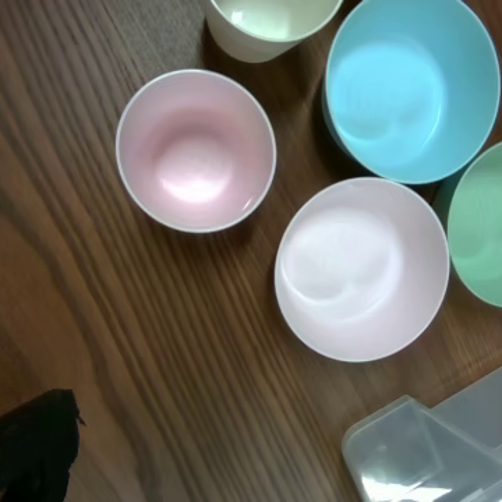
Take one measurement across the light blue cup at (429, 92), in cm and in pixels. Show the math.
Physical span ≈ 11.4 cm
Edges: (325, 92), (499, 92)
Span in the image = 499 − 325 = 174 px
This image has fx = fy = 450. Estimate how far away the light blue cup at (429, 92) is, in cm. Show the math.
Depth = focal length × physical span / span in the image = 450 × 11.4 / 174 = 29.5 cm
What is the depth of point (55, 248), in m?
0.285
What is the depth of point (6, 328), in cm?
28.5
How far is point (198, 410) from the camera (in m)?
0.323
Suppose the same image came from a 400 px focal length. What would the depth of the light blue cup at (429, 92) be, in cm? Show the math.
Depth = focal length × physical span / span in the image = 400 × 11.4 / 174 = 26.2 cm
